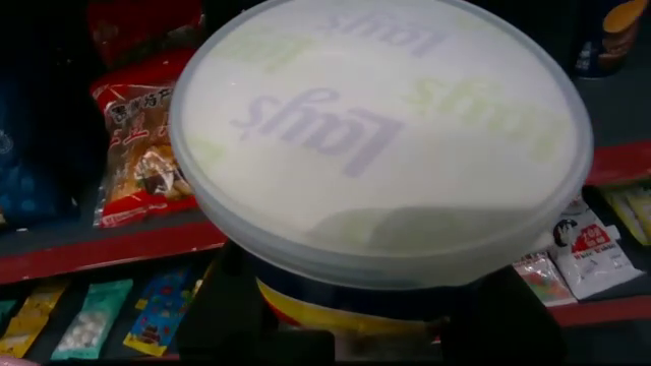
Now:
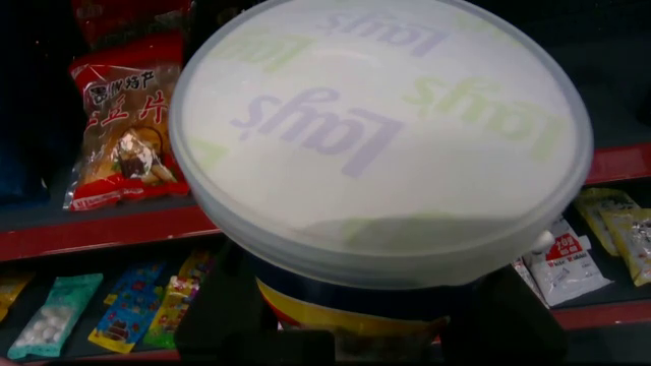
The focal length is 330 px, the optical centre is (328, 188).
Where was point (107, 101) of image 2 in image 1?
[127, 119]
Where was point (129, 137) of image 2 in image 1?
[151, 154]
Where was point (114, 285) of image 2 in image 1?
[144, 289]
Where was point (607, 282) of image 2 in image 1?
[638, 273]
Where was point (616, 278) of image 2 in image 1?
[647, 268]
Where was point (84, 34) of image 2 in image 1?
[102, 54]
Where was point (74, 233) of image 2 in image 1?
[105, 248]
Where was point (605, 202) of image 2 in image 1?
[634, 189]
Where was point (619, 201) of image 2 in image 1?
[648, 188]
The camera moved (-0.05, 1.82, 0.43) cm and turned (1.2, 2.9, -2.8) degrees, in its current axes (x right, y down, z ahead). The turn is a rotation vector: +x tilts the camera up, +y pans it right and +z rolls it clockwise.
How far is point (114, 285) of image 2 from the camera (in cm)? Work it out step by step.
Same point in image 1: (144, 289)
Lens distortion: small
With the camera's turn undone = (144, 289) rotated by (-1.2, -2.9, 2.8) degrees = (115, 290)
Parallax in y = 290 - 285 = 5 px, too small to triangulate
Depth ≈ 82.7 cm
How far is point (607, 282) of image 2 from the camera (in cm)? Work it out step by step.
Same point in image 1: (638, 273)
Lens distortion: small
With the camera's turn undone = (638, 273) rotated by (-1.2, -2.9, 2.8) degrees = (605, 291)
Parallax in y = 291 - 282 = 9 px, too small to triangulate
Depth ≈ 66.2 cm
